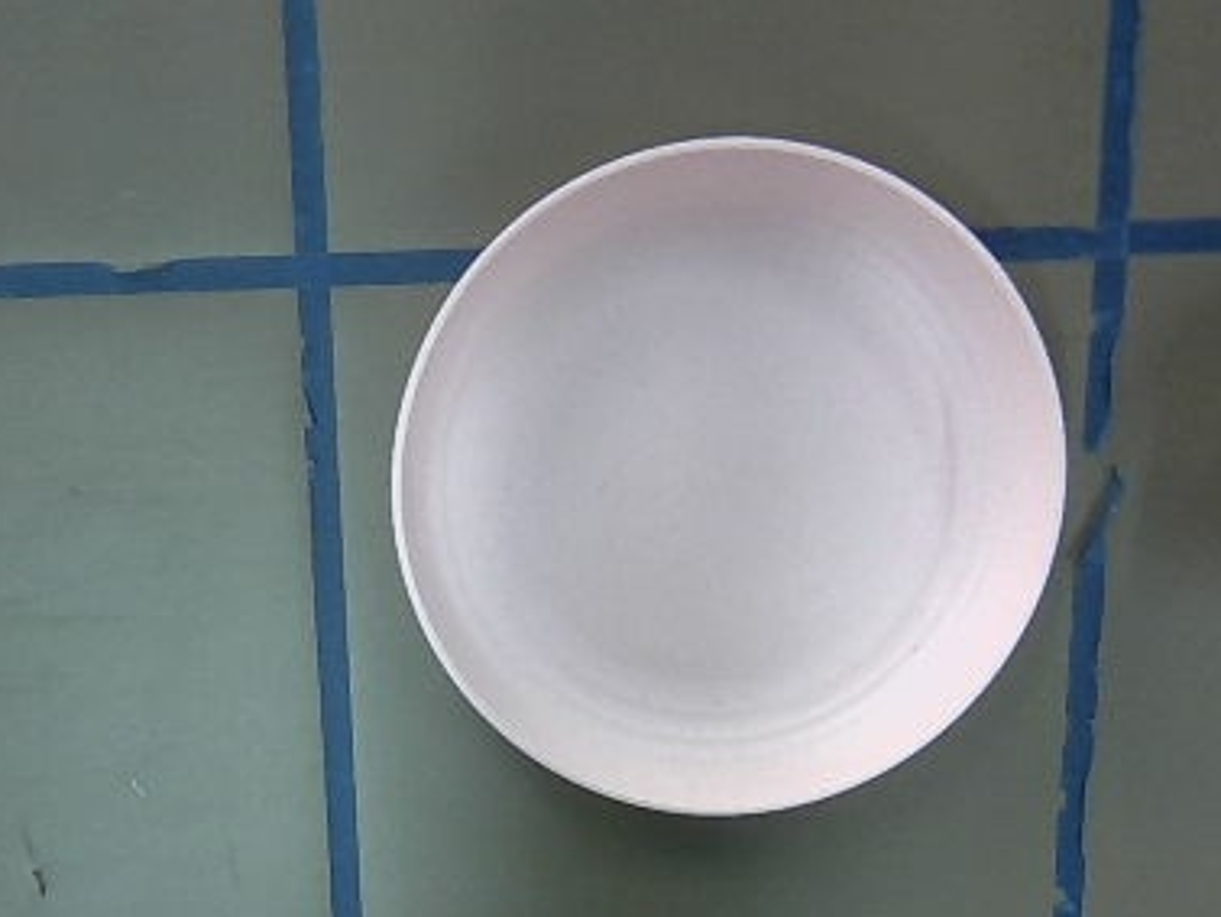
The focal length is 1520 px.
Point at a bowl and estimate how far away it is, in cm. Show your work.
Position in the image: (730, 468)
Endpoints: (728, 137), (728, 814)
Apparent span = 814 − 137 = 677 px
True span ≈ 19.7 cm
Distance from the camera = focal length × true span ÷ apparent span = 1520 × 19.7 ÷ 677 = 44.2 cm
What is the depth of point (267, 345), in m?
0.46
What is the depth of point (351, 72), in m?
0.44
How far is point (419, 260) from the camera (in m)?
0.46
